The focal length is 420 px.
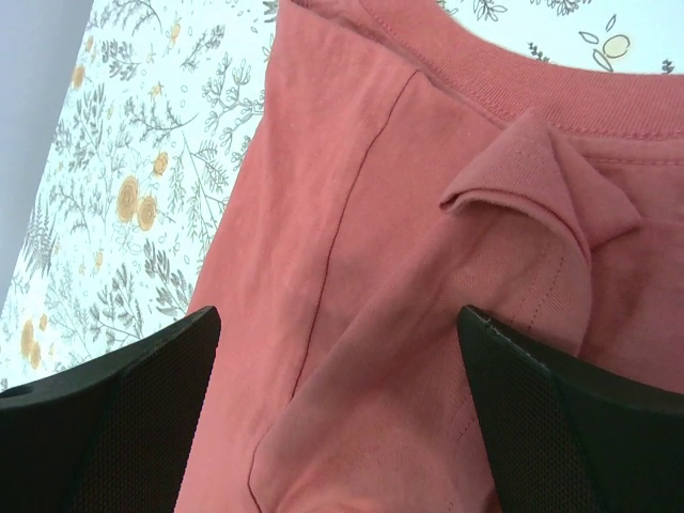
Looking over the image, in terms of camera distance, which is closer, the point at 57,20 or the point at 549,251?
the point at 549,251

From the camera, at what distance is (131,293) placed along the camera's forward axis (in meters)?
0.32

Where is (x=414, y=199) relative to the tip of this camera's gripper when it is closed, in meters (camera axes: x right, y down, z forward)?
(0.028, -0.042, 0.006)

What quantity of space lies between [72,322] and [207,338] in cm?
33.8

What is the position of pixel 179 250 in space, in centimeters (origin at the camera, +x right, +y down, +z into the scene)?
(-11.2, -0.7, 28.6)

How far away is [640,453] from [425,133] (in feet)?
0.40

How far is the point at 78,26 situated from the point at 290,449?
1.870ft

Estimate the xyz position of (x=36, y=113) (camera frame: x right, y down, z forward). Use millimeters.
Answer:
(-378, -182, 513)

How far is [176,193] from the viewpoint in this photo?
0.972ft

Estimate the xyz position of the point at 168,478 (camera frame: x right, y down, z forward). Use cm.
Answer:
(-4.4, 5.5, 10.6)

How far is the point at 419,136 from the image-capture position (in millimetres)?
156

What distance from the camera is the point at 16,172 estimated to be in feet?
1.74

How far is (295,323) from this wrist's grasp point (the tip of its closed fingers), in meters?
0.04

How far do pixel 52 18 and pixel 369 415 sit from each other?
0.59 meters

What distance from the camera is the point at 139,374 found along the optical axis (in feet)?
0.30

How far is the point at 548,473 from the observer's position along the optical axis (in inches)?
3.33

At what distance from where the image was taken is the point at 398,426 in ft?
0.49

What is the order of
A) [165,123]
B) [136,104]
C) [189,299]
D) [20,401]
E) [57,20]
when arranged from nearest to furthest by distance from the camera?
[20,401] → [189,299] → [165,123] → [136,104] → [57,20]

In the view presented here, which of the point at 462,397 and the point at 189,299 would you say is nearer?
the point at 462,397

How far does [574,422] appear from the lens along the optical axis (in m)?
0.07

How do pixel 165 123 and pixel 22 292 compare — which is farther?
pixel 22 292

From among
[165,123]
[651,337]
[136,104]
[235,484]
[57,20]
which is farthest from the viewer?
[57,20]

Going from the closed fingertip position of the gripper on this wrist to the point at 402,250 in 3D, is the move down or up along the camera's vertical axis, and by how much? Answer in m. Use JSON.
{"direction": "up", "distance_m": 0.023}

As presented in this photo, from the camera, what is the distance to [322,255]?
0.18 metres

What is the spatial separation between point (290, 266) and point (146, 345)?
0.09 metres

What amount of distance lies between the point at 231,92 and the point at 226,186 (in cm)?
6.2

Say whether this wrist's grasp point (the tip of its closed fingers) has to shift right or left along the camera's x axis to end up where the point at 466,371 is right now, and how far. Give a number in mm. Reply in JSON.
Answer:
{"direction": "right", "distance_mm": 43}
